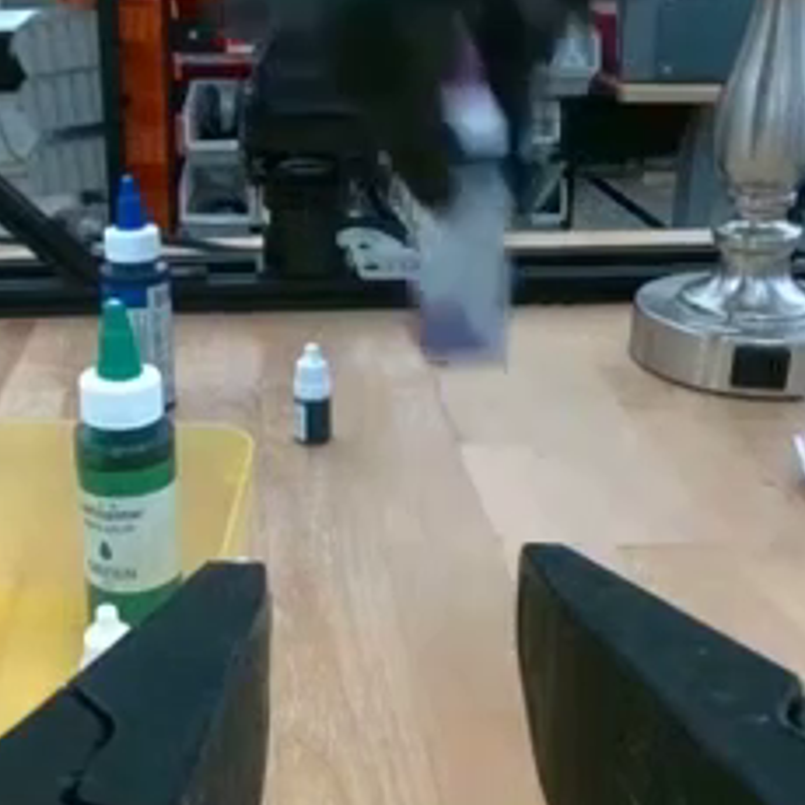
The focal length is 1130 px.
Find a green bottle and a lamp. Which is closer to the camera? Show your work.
Green bottle: pixel (127, 453), depth ≈ 36.4 cm
Lamp: pixel (750, 334), depth ≈ 59.0 cm
Compare the depths: 36.4 < 59.0
Answer: green bottle
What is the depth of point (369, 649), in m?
0.395
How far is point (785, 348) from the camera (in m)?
0.579
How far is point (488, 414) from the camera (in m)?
0.580
